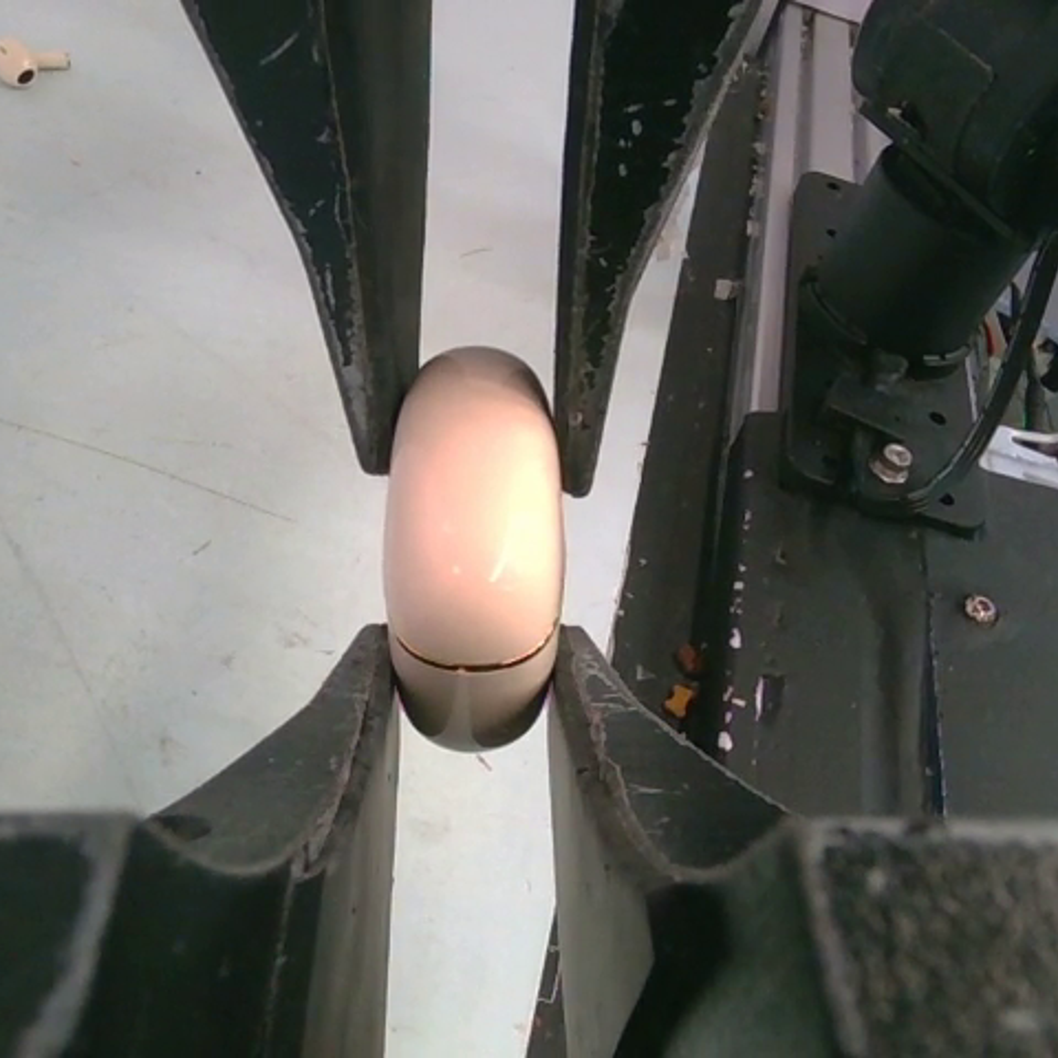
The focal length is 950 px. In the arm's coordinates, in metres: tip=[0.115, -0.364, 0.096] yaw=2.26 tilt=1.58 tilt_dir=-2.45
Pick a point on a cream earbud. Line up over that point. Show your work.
Cream earbud: at (16, 65)
Where the gripper would land: (415, 854)
Error right in the picture: about -0.176 m
Error up in the picture: about 0.295 m
Picture right, in the arm's axes = (cos(yaw), sin(yaw)) = (cos(2.26), sin(2.26)) = (-0.636, 0.772)
Picture up, in the arm's axes = (-sin(yaw), cos(yaw)) = (-0.772, -0.636)
Move = error right * picture right + error up * picture up = -0.176 * (-0.636, 0.772) + 0.295 * (-0.772, -0.636) = (-0.116, -0.323) m
New position = tip + move = (0.115, -0.364) + (-0.116, -0.323) = (-0.001, -0.687) m
Length of the move = sqrt((-0.116)^2 + (-0.323)^2) = 0.343 m
Lined up before the move (within 0.02 m)? 0.343 >= 0.02, so no
